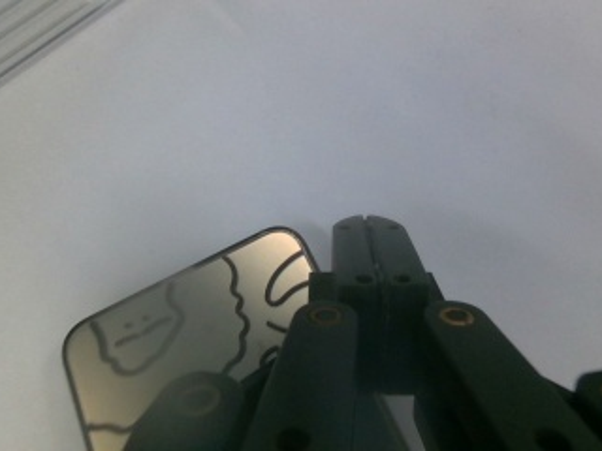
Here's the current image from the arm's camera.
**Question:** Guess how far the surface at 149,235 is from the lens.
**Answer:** 5.5 inches

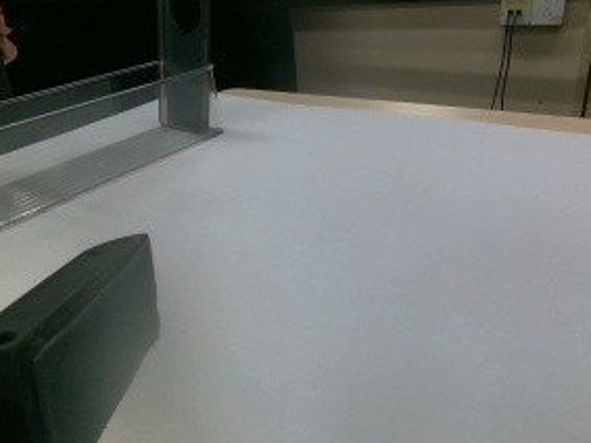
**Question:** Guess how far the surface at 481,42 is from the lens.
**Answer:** 54.5 inches

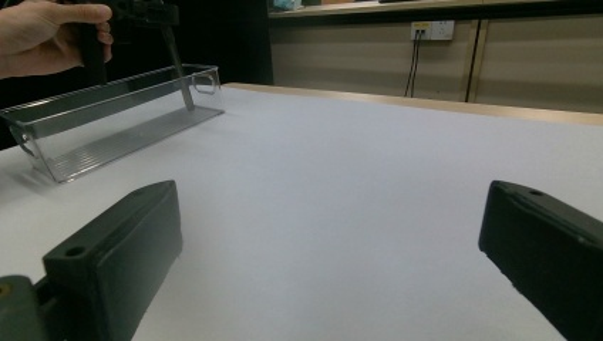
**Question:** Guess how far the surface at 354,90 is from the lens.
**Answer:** 65.0 inches

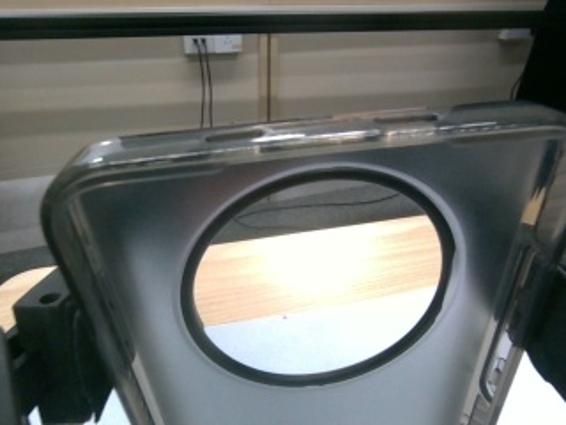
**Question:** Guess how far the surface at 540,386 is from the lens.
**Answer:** 8.0 inches

